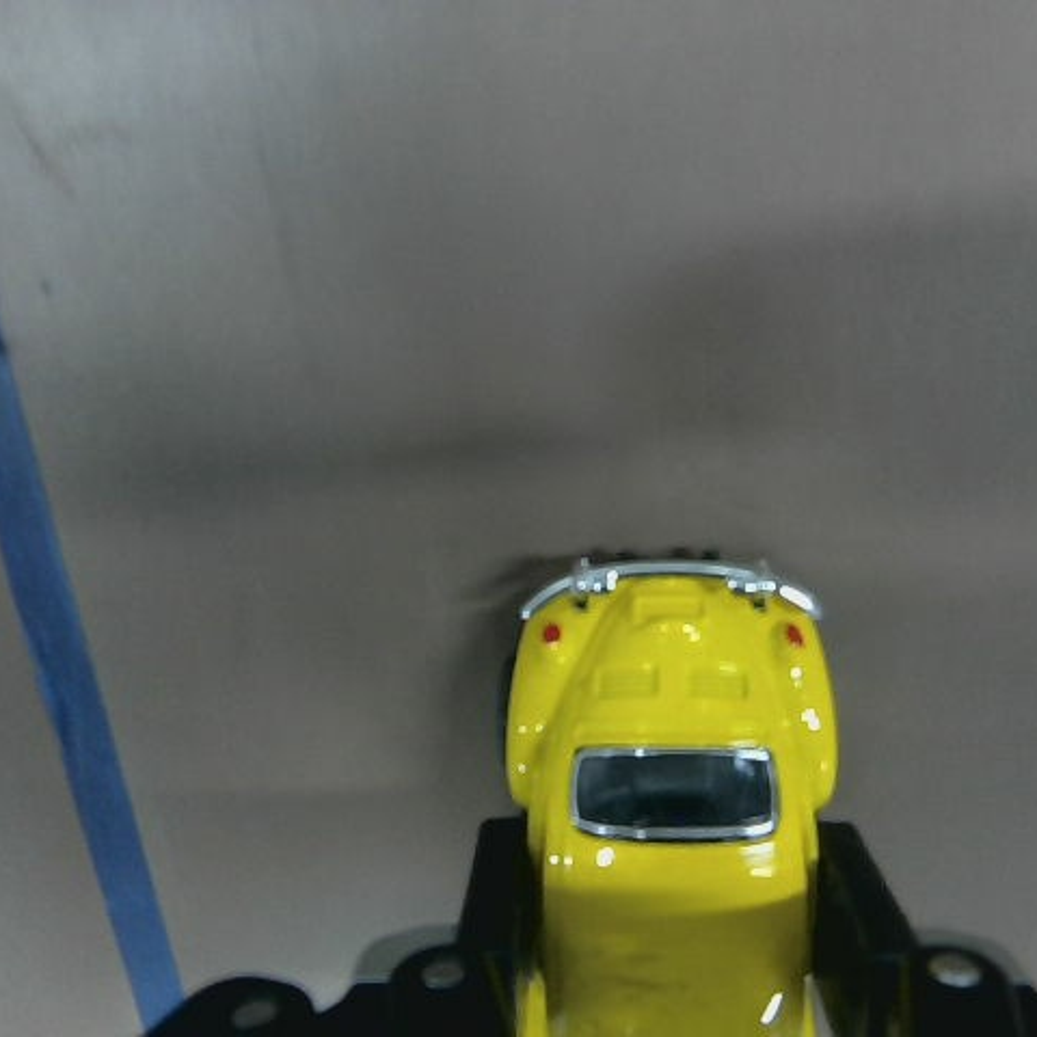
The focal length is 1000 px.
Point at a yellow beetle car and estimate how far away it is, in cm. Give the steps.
Pixel: (670, 735)
Opposite edges: (515, 798), (828, 798)
Apparent size = 828 - 515 = 313 px
Physical size ≈ 4.3 cm
Depth = focal length × physical size / apparent size = 1000 × 4.3 / 313 = 13.7 cm
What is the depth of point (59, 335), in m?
0.145
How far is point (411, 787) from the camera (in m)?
0.166
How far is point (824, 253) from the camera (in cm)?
13.2
